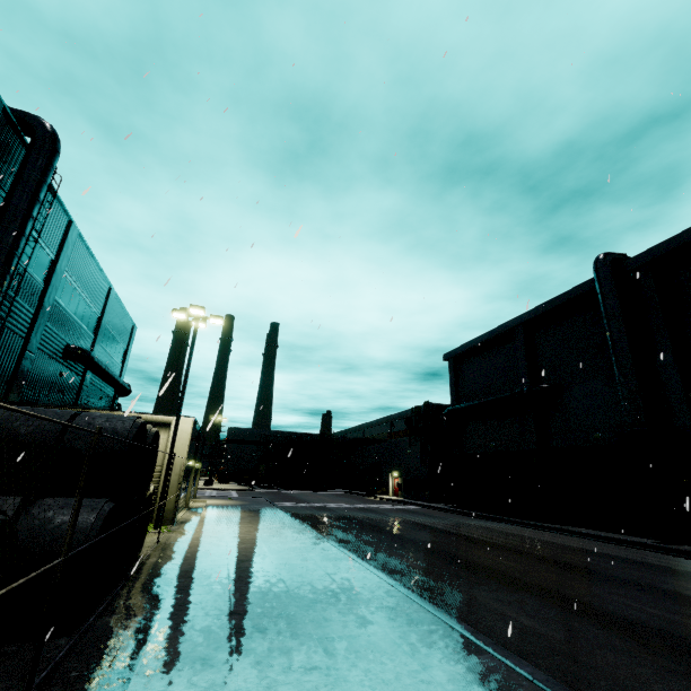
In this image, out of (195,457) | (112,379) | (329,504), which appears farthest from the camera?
(329,504)

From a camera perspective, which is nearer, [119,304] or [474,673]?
[474,673]

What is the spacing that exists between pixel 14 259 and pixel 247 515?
54.5ft

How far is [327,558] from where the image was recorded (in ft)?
37.2

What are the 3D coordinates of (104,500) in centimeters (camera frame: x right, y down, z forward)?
(-471, 304, 707)

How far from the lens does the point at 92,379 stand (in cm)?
2651

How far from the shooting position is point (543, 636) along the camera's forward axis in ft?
22.9

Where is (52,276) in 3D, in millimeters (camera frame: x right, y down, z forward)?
(-15167, -3562, 18688)

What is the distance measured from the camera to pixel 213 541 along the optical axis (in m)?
13.1

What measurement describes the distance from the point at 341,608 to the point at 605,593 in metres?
7.93

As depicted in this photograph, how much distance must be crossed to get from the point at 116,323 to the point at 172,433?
1677 cm

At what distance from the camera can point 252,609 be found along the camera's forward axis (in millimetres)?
6902

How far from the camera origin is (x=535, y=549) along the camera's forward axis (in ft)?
53.0

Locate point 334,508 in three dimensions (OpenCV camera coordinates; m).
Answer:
(-0.91, 13.95, 30.83)

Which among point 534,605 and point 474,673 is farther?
point 534,605

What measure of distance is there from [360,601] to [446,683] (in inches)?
128

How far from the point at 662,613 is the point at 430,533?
11.8 meters

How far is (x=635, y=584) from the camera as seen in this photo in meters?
11.1

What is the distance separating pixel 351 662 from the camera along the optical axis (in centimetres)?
512

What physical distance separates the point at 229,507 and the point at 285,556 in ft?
51.4

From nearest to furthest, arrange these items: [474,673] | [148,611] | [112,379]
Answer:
[474,673]
[148,611]
[112,379]

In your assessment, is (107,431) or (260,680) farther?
(107,431)

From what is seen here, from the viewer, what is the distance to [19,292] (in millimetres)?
16537
